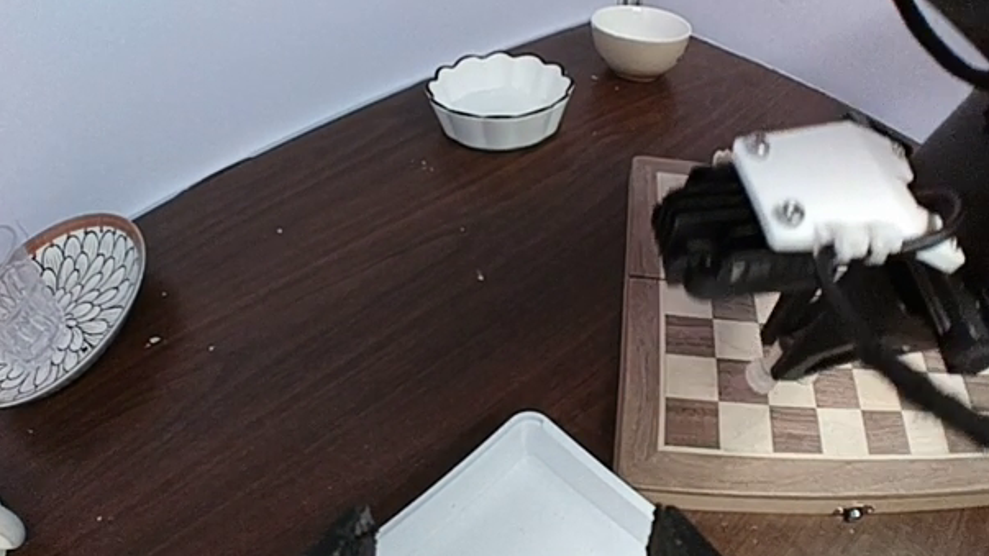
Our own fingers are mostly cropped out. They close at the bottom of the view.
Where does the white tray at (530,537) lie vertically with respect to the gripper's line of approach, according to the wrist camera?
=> down by 5.9 inches
